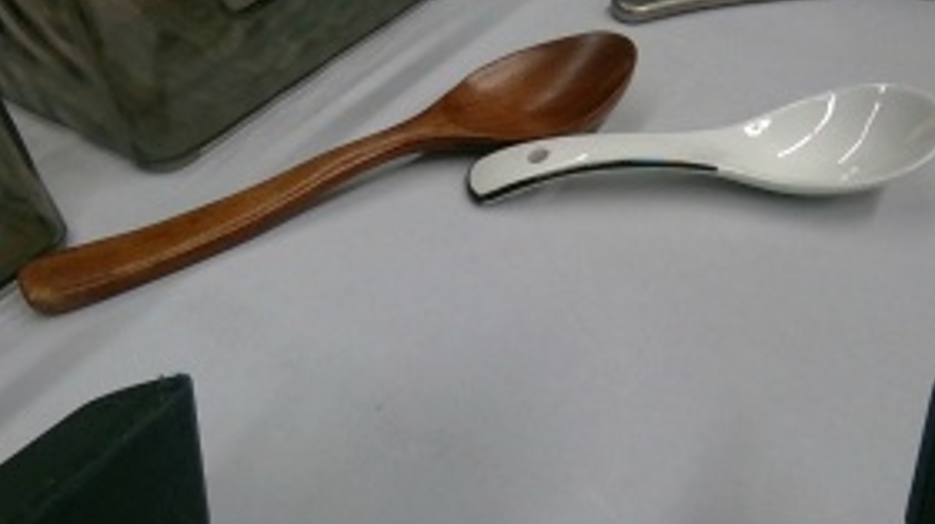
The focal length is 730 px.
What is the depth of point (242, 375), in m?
0.162
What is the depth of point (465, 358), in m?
0.168
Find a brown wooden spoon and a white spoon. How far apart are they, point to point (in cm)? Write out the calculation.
Brown wooden spoon: at (545, 91), depth ≈ 21.4 cm
White spoon: at (856, 135), depth ≈ 20.8 cm
Offset across the image ≈ 9.0 cm
Depth offset = 21.4 - 20.8 = 0.6 cm
Total distance = sqrt(offset across the image^2 + depth offset^2) = sqrt(9.0^2 + 0.6^2) = 9.0 cm
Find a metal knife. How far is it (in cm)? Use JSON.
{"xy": [639, 5], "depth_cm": 27.4}
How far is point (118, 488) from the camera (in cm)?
6.9
